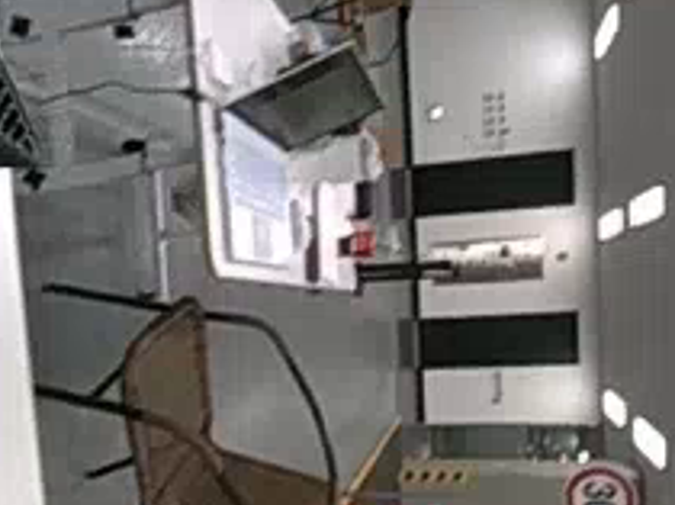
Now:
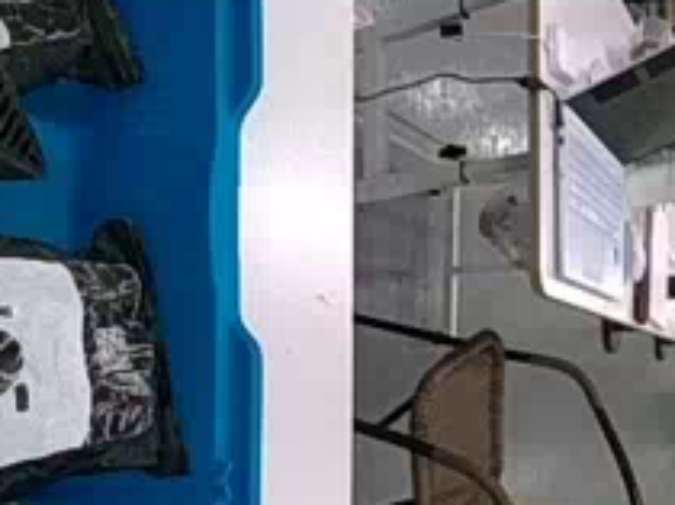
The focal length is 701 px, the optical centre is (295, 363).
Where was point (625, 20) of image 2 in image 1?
[280, 25]
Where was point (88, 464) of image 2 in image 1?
out of view
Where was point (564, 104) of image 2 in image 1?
[223, 110]
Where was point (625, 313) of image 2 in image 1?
[297, 277]
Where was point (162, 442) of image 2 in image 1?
out of view
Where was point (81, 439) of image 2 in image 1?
out of view
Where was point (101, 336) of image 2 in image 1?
out of view
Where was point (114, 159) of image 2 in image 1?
out of view
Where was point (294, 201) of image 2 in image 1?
out of view
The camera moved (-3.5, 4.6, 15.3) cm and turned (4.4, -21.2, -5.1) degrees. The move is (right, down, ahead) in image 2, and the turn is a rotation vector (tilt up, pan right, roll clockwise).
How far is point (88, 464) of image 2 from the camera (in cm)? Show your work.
In image 1: out of view, so can't triangulate
Depth by eye ≈ 21.0 cm
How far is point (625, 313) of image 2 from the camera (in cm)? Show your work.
In image 1: (297, 277)
Lens distortion: small
Without the rotation = (297, 277) rotated by (-4.4, 21.2, 5.1) degrees = (574, 340)
Parallax in x = 574 − 625 = -51 px
Pixels from centre = 574 − 295 = 279 px
Depth = (focal length × move right − pixels from centre × move ahead) ÷ parallax = (701 × (-3.5) − 279 × 15.3) ÷ (-51) = (-2453.5 − 4268.7) ÷ (-51) = -6722.2 ÷ (-51) = 131.8 cm
